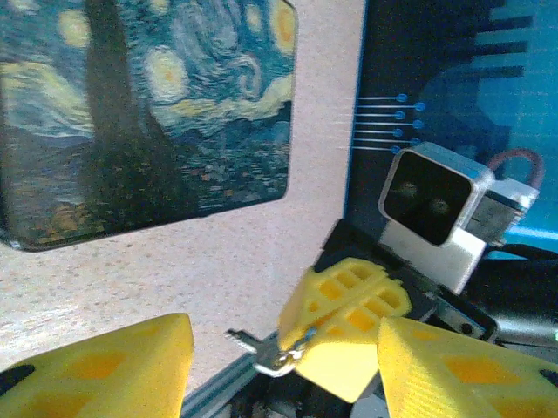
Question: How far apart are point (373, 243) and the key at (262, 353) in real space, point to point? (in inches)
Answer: ~4 inches

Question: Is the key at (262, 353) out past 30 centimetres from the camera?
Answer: no

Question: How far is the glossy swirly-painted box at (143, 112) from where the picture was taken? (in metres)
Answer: ~0.19 metres

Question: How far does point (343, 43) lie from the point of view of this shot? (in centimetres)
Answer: ~64 centimetres

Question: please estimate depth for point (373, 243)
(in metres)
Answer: ~0.20 metres

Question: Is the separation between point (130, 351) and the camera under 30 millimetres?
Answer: no

